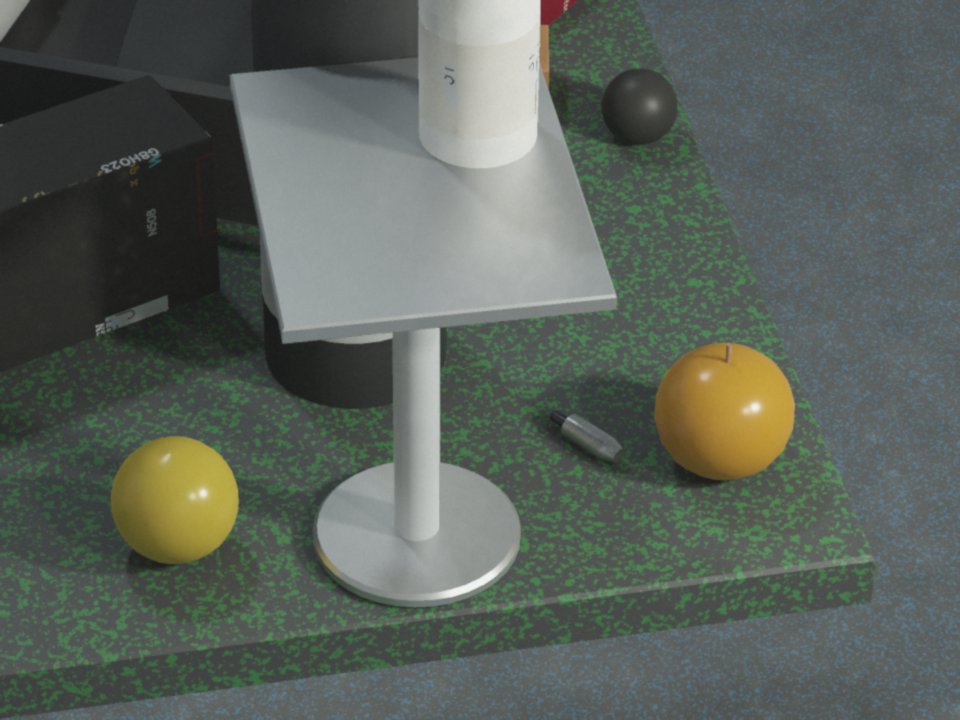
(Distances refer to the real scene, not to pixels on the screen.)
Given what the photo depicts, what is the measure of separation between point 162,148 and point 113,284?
0.241 ft

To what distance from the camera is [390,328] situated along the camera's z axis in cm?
134.6

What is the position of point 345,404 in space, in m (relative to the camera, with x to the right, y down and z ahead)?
(-0.064, 0.021, 1.611)

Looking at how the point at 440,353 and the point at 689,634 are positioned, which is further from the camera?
the point at 689,634

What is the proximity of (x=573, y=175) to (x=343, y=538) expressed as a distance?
0.218 meters

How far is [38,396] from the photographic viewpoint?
1618mm

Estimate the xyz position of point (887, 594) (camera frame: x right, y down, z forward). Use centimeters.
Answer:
(30.2, 17.4, 252.0)

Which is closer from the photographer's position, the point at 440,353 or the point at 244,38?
the point at 440,353

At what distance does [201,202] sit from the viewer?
1.642 m

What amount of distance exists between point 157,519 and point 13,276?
0.174m

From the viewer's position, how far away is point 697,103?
300.8 centimetres

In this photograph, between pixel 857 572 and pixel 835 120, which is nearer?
pixel 857 572

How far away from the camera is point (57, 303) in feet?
5.336

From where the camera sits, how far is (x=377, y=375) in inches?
63.06

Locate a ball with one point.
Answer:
(639,106)

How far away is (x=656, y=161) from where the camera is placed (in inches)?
69.66

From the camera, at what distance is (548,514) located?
1556 millimetres

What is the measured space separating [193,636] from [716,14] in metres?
1.719
